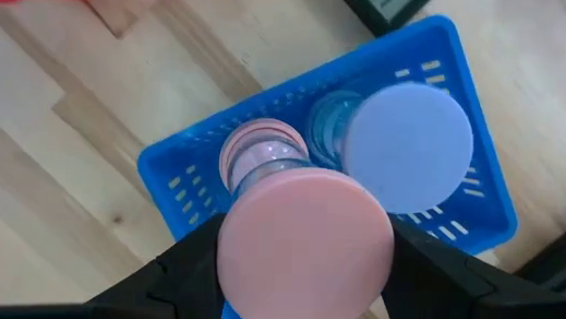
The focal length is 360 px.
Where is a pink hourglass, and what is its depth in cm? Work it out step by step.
Position in the image: (301, 249)
Edge pixels: (220, 228), (392, 228)
Size in pixels = 392 - 220 = 172 px
True size ~ 4.2 cm
Depth = focal length * true size / size in pixels = 360 * 4.2 / 172 = 8.8 cm
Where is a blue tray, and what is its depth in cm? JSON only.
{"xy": [199, 179], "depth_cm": 20.0}
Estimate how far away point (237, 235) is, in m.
0.082
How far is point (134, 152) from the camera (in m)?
0.217
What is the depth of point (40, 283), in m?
0.231
